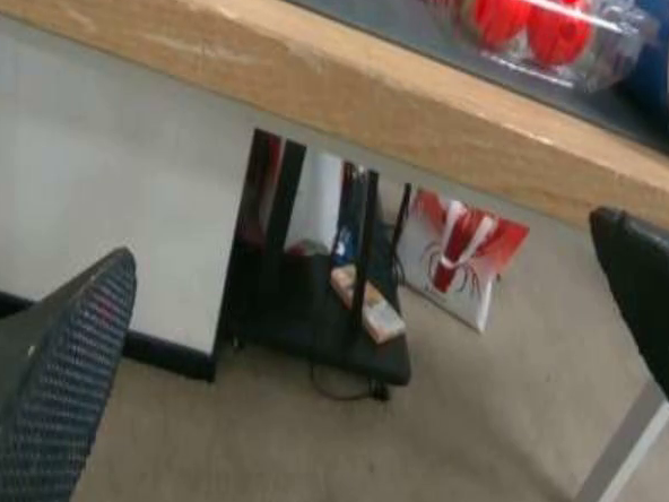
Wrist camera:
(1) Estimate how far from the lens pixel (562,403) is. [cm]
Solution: 140.9 centimetres
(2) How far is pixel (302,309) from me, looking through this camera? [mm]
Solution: 1181 millimetres
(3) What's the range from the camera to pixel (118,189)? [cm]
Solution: 89.4 centimetres
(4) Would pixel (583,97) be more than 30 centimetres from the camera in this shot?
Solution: nope
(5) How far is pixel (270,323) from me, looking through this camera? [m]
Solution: 1.122 metres
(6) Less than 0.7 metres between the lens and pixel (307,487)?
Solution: nope
